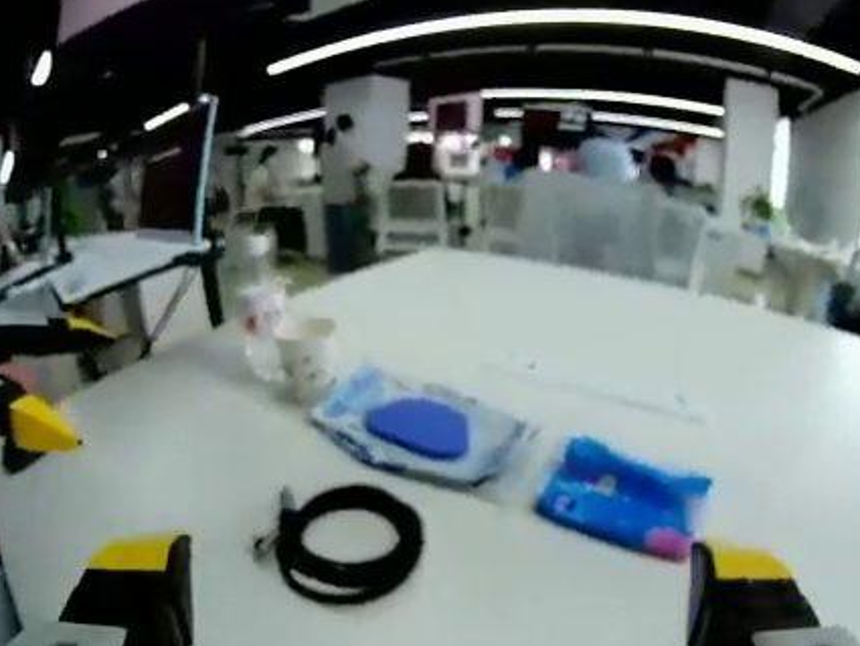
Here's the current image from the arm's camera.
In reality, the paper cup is 0.06 meters wide.
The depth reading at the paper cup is 0.44 meters.
